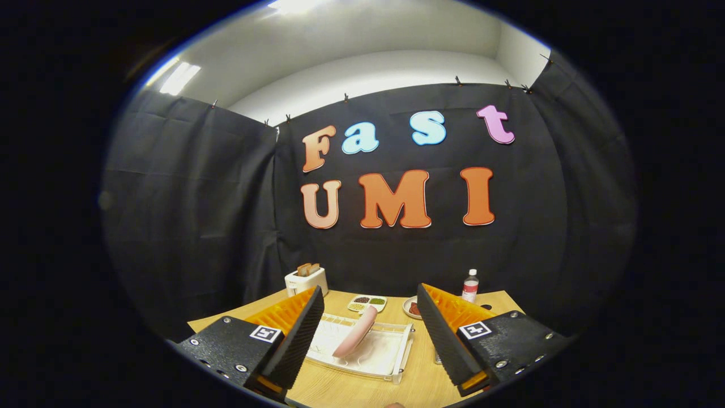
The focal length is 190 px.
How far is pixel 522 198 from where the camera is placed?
642 mm

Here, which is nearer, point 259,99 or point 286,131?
point 286,131

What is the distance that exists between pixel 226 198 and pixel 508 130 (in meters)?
1.600

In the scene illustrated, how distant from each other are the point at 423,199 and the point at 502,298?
64.1 cm

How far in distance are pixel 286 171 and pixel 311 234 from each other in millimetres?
534

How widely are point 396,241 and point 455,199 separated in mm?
350

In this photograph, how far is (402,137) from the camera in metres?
0.881

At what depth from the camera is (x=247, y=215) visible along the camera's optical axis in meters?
0.957

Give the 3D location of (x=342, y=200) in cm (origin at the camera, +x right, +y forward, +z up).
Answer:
(-13.3, 98.1, 6.8)

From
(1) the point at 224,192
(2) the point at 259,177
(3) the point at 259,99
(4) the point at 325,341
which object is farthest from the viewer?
(3) the point at 259,99

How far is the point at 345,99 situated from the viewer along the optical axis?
1.049 m

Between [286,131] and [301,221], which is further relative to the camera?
[286,131]

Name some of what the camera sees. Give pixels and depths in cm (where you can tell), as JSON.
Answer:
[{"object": "white toaster", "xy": [306, 279], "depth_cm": 65.8}, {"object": "water bottle", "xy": [470, 286]}, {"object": "pink plate", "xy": [357, 332]}, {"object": "small plate", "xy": [412, 309], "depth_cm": 60.3}, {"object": "white dish rack", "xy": [391, 362]}]

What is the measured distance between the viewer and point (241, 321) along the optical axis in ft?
0.211

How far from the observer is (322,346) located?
384mm

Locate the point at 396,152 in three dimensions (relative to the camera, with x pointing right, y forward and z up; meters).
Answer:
(0.143, 0.890, 0.341)

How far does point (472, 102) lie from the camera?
2.422ft

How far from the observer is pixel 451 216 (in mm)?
774
